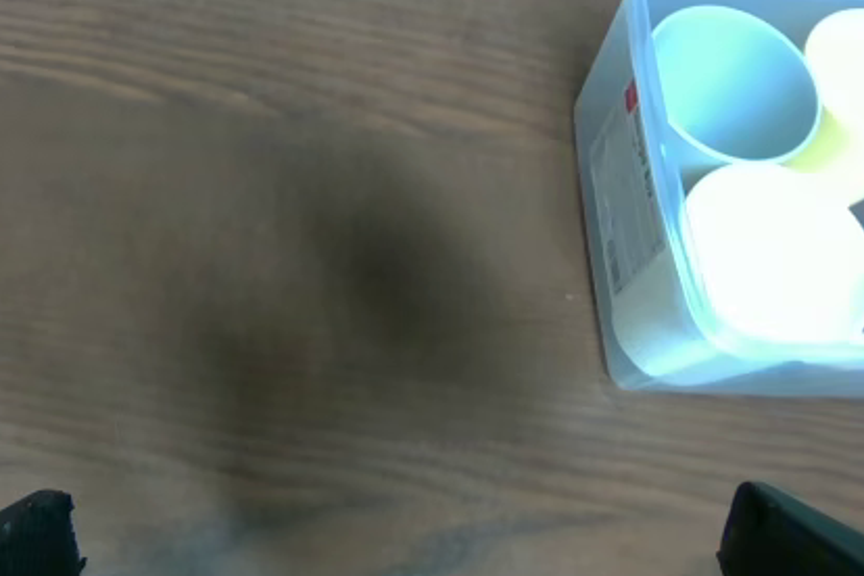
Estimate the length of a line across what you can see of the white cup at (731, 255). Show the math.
Actual size ≈ 7.3 cm
Opposite edges: (706, 177), (767, 365)
Size in the image = √((767 - 706)² + (365 - 177)²) = 198 px
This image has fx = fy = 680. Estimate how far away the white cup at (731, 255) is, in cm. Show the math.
Depth = focal length × actual size / size in the image = 680 × 7.3 / 198 = 25.1 cm
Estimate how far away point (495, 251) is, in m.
0.33
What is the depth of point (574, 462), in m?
0.30
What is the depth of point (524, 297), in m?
0.32
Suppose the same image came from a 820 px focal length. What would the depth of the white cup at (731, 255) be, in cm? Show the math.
Depth = focal length × actual size / size in the image = 820 × 7.3 / 198 = 30.2 cm
